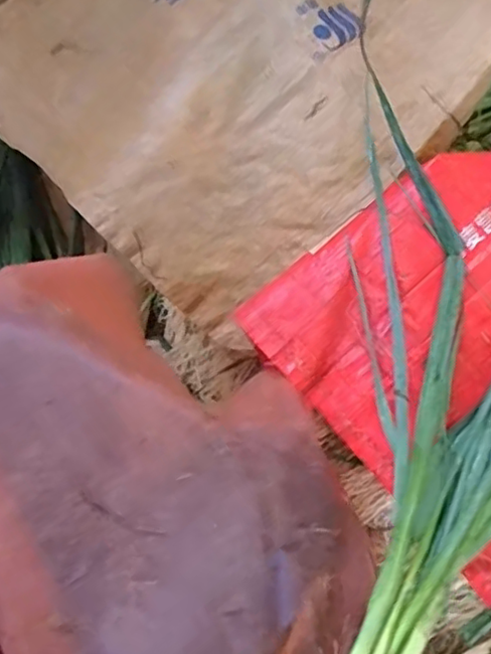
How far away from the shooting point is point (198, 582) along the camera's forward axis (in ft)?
1.18

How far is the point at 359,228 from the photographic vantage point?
1.761ft

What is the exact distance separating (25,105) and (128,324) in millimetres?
323

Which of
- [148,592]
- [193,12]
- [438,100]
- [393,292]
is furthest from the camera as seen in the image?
[193,12]

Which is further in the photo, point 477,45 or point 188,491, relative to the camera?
point 477,45

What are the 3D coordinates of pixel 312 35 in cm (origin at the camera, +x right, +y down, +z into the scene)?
(6.4, -27.9, 59.6)

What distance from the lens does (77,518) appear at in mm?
371

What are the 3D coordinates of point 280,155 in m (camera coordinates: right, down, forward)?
(0.034, -0.165, 0.604)

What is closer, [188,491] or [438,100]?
[188,491]

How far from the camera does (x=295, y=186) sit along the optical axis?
1.960 feet

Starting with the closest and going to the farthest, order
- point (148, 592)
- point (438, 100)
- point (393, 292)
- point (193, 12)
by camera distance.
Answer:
point (148, 592), point (393, 292), point (438, 100), point (193, 12)

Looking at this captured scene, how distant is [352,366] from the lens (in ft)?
1.72

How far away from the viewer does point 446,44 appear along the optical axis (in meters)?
0.60

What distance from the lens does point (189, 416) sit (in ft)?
1.28

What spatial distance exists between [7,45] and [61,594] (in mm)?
641

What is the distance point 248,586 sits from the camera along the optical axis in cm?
35.8

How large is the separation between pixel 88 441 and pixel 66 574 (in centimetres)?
7.1

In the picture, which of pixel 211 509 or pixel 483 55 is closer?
pixel 211 509

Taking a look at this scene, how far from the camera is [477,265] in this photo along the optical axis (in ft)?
1.69

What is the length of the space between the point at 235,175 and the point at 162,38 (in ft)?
0.52

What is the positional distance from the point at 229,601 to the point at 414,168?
14.22 inches

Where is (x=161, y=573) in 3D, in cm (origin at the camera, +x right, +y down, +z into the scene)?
(-4.6, 13.6, 36.5)

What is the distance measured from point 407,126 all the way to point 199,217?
21.5cm
